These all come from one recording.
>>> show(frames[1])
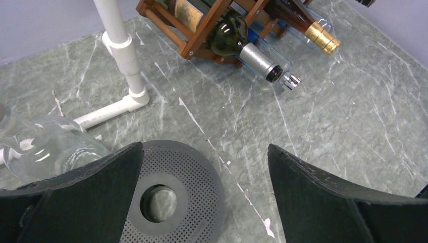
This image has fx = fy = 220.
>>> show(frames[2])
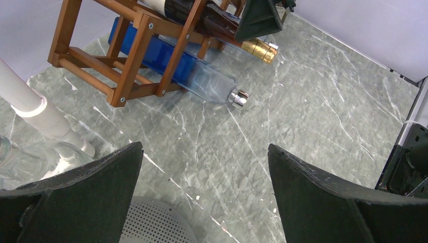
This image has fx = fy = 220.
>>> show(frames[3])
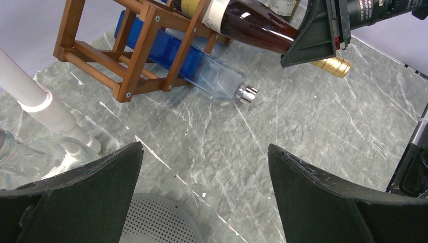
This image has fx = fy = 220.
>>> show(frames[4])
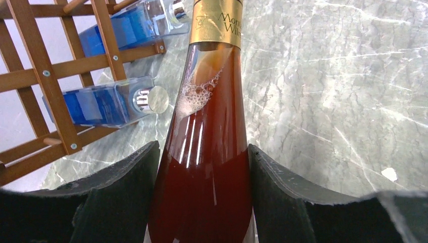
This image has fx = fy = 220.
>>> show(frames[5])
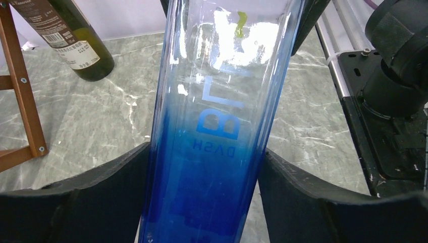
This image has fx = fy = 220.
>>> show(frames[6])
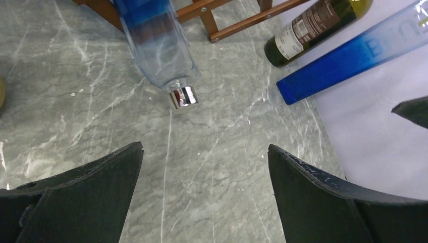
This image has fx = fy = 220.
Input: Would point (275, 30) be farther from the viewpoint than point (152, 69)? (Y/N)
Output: Y
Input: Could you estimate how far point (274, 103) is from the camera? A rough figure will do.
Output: 47 centimetres
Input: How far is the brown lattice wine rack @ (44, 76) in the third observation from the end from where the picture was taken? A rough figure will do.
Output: 28 centimetres
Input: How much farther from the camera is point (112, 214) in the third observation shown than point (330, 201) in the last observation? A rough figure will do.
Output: 4 centimetres
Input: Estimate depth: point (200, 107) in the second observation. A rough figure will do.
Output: 48 centimetres
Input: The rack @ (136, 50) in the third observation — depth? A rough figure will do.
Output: 26 centimetres
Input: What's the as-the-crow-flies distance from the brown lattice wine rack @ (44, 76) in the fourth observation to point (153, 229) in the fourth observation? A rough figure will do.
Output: 28 centimetres
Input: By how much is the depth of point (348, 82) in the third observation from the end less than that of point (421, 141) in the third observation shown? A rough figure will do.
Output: 25 centimetres
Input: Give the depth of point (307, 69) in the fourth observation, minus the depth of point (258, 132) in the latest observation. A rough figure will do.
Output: -16 centimetres
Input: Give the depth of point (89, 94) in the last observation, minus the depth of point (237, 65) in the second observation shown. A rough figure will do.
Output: -28 centimetres
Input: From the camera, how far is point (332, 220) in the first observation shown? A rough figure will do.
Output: 7 centimetres
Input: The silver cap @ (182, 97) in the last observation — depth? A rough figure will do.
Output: 24 centimetres
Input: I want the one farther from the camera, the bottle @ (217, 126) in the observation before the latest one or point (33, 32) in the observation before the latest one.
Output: point (33, 32) in the observation before the latest one
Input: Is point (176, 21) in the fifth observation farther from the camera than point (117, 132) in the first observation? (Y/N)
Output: N
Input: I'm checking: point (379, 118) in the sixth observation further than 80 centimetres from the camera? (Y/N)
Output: N
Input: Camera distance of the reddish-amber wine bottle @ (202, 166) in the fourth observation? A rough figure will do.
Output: 11 centimetres
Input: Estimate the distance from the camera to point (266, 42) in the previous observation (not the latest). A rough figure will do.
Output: 9 centimetres
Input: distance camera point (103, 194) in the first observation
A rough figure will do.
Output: 10 centimetres
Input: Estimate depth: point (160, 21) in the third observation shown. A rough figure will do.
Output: 27 centimetres
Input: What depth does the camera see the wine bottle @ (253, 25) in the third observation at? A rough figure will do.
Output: 35 centimetres
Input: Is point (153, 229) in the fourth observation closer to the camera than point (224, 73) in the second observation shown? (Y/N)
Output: Y
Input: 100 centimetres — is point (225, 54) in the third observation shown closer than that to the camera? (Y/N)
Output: Y
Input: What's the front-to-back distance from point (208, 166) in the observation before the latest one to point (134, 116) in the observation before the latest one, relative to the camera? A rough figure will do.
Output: 25 centimetres
